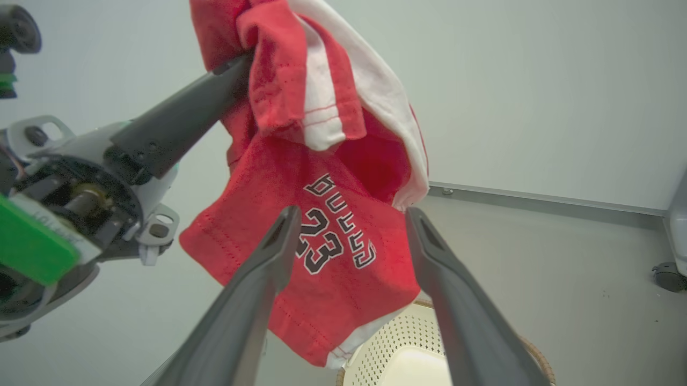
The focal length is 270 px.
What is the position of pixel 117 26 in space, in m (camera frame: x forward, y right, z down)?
(0.424, -0.381, -0.281)

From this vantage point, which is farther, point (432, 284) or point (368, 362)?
point (368, 362)

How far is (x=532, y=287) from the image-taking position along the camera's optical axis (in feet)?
2.03

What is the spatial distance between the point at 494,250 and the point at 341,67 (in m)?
0.78

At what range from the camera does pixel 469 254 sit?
0.74 metres

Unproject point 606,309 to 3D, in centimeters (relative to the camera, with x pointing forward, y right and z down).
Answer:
(53.5, 56.5, 25.2)

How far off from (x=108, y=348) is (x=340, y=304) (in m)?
0.62

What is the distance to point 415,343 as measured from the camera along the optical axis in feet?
1.75

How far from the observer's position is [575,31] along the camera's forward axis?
53.3 centimetres

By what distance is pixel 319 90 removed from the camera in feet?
0.40

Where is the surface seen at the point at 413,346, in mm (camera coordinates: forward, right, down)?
(536, 146, 318)

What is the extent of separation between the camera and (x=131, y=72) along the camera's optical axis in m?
0.43

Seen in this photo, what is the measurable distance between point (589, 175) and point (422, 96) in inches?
19.21

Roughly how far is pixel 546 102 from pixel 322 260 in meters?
0.74

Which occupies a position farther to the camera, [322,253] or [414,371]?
[414,371]

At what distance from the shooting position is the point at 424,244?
8.7cm

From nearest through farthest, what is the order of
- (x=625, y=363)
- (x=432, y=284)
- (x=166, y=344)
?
(x=432, y=284) < (x=625, y=363) < (x=166, y=344)

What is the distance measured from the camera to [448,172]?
896 mm

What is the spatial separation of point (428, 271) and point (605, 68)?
761mm

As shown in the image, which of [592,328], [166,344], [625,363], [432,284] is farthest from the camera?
[166,344]

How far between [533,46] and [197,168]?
0.78 m

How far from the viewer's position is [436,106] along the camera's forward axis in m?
0.80

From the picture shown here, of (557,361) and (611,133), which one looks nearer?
(557,361)
